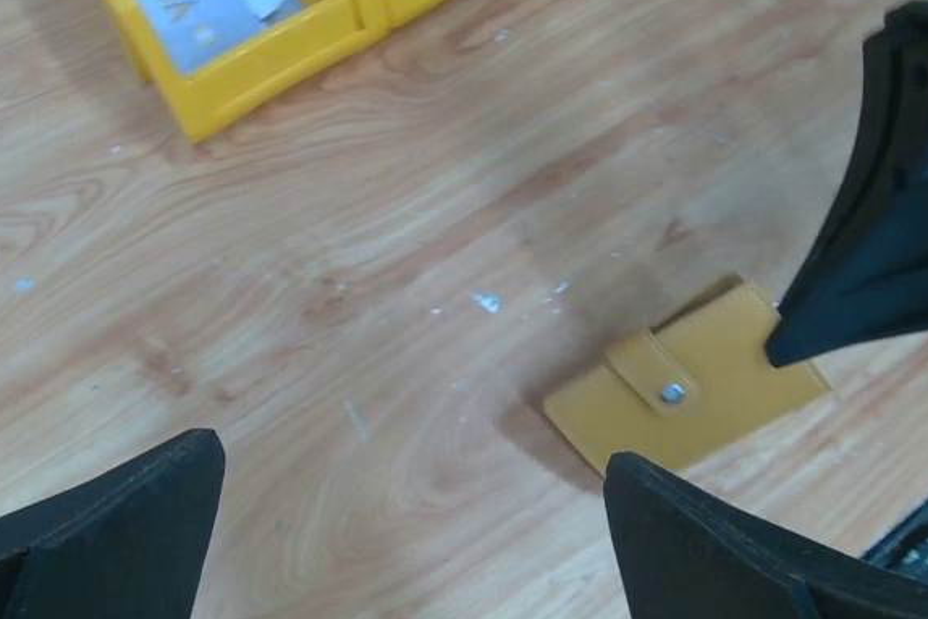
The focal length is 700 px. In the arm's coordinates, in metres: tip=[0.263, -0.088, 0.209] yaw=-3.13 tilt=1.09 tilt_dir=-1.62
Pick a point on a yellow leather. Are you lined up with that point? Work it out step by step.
Yellow leather: pixel (697, 353)
Where the gripper would land if it went straight down: (356, 494)
Gap right in the image ≈ 0.138 m
Gap up in the image ≈ 0.058 m
Image right, in the arm's axes = (cos(yaw), sin(yaw)) = (cos(-3.13), sin(-3.13)) = (-1.000, -0.012)
Image up, in the arm's axes = (-sin(yaw), cos(yaw)) = (0.012, -1.000)
Move = gap right × image right + gap up × image up = 0.138 × (-1.000, -0.012) + 0.058 × (0.012, -1.000) = (-0.137, -0.060) m
Goal = tip + move = (0.263, -0.088) + (-0.137, -0.060) = (0.126, -0.148) m
Length of the move = √((-0.137)² + (-0.060)²) = 0.150 m
Lined up (within 0.02 m)? 0.150 ≥ 0.02, so no
